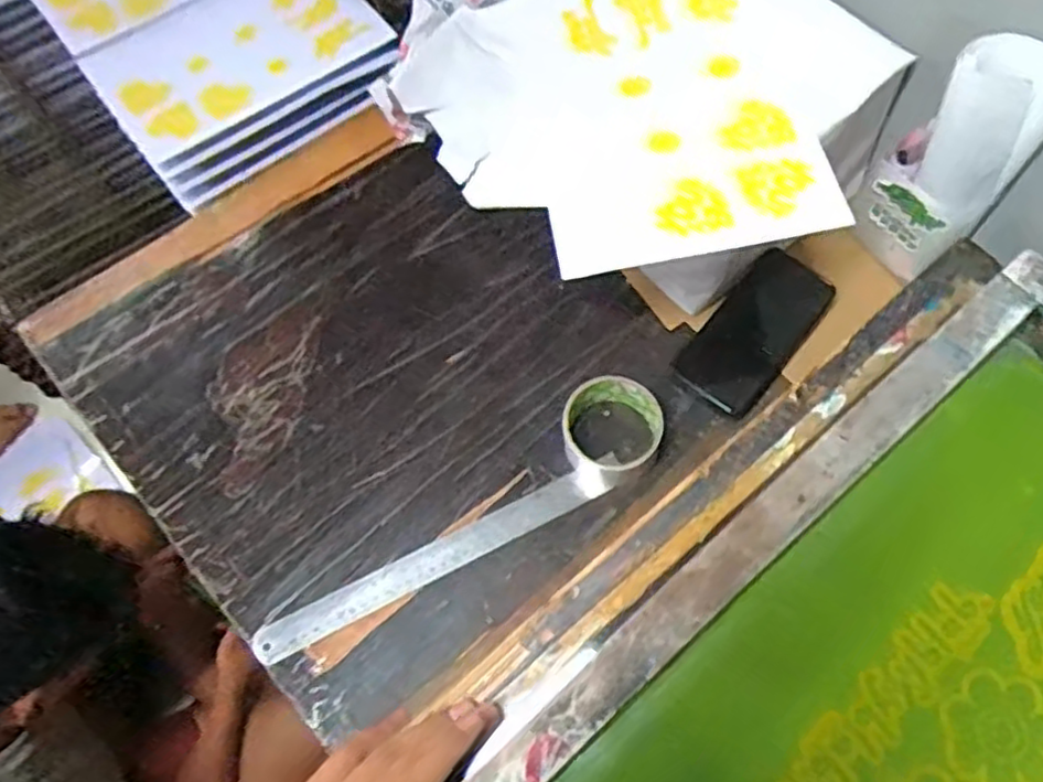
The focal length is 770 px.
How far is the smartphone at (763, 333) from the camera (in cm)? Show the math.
Opposite edges: (807, 266), (701, 399)
True size parallel to the image plane ~ 15.6 cm
Size in the image = sqrt((807 - 701)**2 + (399 - 266)**2) = 170 px
Depth = focal length * true size / size in the image = 770 * 15.6 / 170 = 70.7 cm
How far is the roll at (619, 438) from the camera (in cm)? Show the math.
Opposite edges: (613, 375), (613, 486)
True size parallel to the image plane ~ 9.5 cm
Size in the image = 486 - 375 = 111 px
Depth = focal length * true size / size in the image = 770 * 9.5 / 111 = 65.9 cm
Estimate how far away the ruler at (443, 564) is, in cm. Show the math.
Opposite edges: (254, 654), (604, 476)
True size parallel to the image plane ~ 32.4 cm
Size in the image = sqrt((604 - 254)**2 + (654 - 476)**2) = 393 px
Depth = focal length * true size / size in the image = 770 * 32.4 / 393 = 63.5 cm
